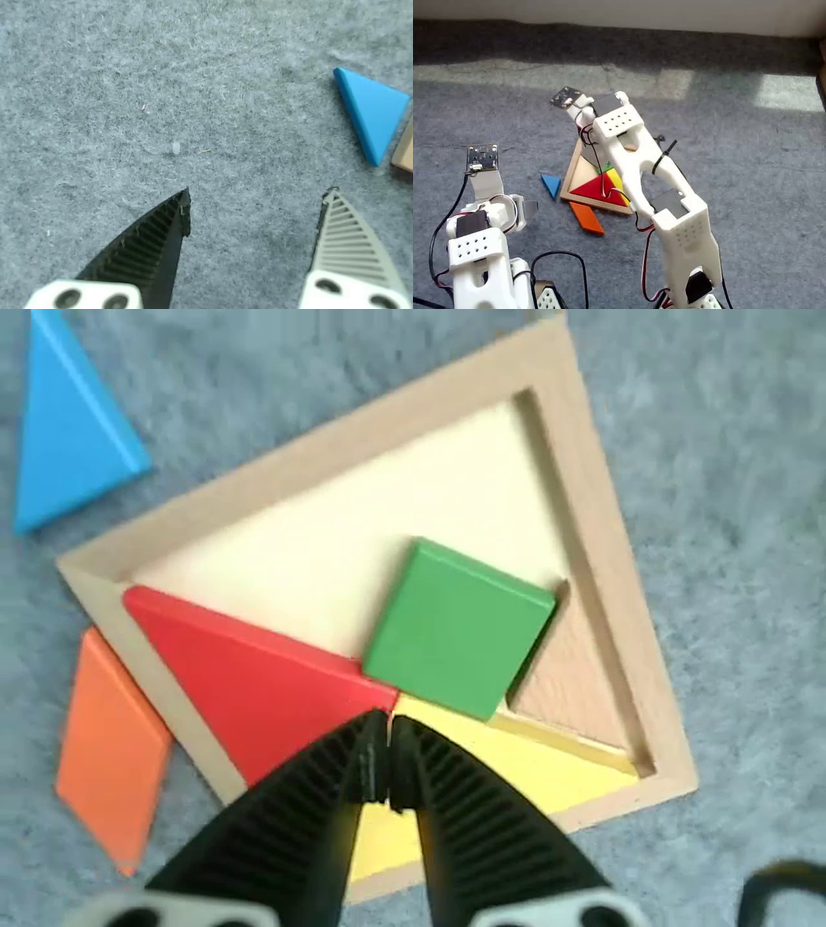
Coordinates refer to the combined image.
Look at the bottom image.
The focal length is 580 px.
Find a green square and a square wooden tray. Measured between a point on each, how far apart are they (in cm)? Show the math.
Green square: at (460, 626), depth: about 13.7 cm
Square wooden tray: at (606, 554), depth: about 13.0 cm
Difference across the image: about 3.6 cm
Depth difference = 13.7 - 13.0 = 0.7 cm
Straight-line distance = sqrt(difference across the image^2 + depth difference^2) = sqrt(3.6^2 + 0.7^2) = 3.7 cm
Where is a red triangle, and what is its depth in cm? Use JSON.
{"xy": [263, 681], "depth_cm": 14.2}
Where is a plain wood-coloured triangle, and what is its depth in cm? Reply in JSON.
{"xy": [567, 681], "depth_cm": 14.9}
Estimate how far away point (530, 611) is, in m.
0.14
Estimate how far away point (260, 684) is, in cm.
14.2
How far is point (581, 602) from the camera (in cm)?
14.1
